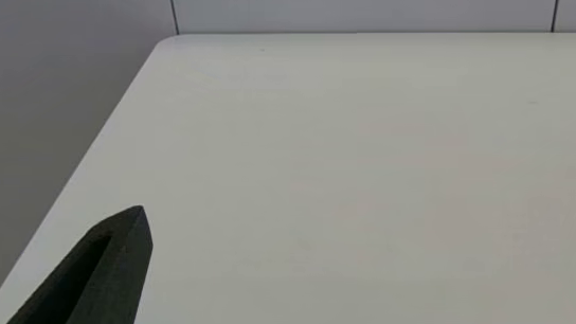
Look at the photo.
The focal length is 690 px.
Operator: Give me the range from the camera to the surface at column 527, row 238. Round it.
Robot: It's about 44cm away.
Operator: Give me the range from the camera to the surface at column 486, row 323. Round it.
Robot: It's about 38cm away.
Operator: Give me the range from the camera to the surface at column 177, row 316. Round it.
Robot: It's about 40cm away.
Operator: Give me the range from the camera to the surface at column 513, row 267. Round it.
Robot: It's about 42cm away.
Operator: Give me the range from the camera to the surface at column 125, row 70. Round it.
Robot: It's about 77cm away.
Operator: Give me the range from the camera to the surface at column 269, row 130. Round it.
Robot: It's about 57cm away.
